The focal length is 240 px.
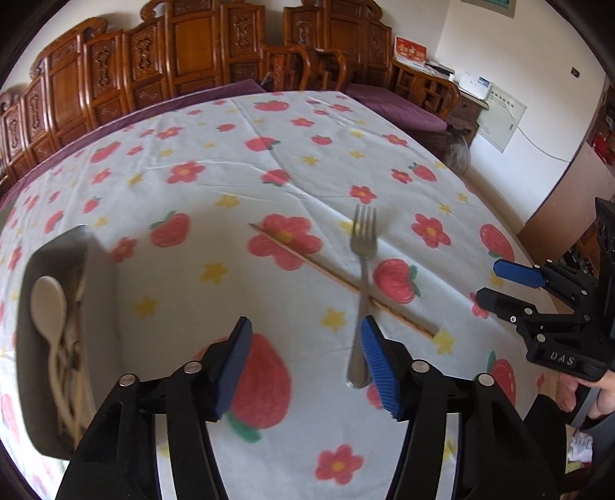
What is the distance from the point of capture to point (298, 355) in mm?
170

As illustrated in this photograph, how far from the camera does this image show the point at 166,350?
15.6cm

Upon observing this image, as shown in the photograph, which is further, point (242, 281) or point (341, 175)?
point (341, 175)

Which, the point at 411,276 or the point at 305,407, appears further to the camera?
the point at 411,276

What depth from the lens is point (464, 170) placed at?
1.37 metres

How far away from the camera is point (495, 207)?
126.6cm

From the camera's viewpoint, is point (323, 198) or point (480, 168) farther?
point (480, 168)

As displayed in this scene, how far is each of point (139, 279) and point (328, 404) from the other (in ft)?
0.66

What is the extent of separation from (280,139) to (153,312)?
31.2 cm

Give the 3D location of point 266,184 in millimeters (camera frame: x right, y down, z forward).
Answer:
(-49, -95, 275)

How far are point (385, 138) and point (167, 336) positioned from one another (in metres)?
0.47

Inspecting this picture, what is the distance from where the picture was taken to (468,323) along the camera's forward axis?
0.20 meters

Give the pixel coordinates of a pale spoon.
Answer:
[48,304]

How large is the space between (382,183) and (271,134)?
201 mm

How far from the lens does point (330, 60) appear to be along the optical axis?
2.034ft

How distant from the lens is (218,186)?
0.871 ft

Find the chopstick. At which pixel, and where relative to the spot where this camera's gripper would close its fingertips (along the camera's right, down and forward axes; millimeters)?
(338, 279), offset (28, -19, 79)

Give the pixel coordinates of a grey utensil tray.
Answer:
(96, 308)

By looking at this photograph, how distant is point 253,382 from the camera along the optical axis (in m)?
0.15

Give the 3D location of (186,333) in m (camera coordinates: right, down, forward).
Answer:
(-0.097, 0.058, 0.168)
